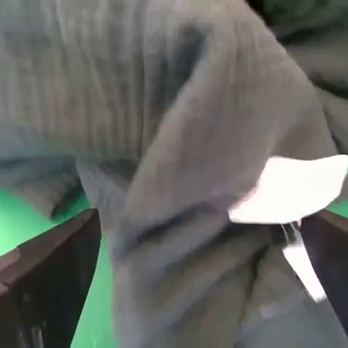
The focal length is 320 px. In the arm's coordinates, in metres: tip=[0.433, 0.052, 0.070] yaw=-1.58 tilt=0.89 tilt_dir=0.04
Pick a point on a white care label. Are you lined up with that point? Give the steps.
White care label: pixel (292, 188)
Going straight down, the gripper lands at: (200, 238)
Offset right in the picture ≈ 0.037 m
Offset up in the picture ≈ 0.018 m
Picture right, in the arm's axes = (cos(yaw), sin(yaw)) = (cos(-1.58), sin(-1.58)) = (-0.009, -1.000)
Picture up, in the arm's axes = (-sin(yaw), cos(yaw)) = (1.000, -0.009)
Move = offset right × picture right + offset up × picture up = 0.037 × (-0.009, -1.000) + 0.018 × (1.000, -0.009) = (0.018, -0.037) m
Goal = tip + move = (0.433, 0.052) + (0.018, -0.037) = (0.451, 0.015) m
Distance to move = √(0.018² + (-0.037)²) = 0.041 m
Lined up (within 0.02 m)? 0.041 ≥ 0.02, so no
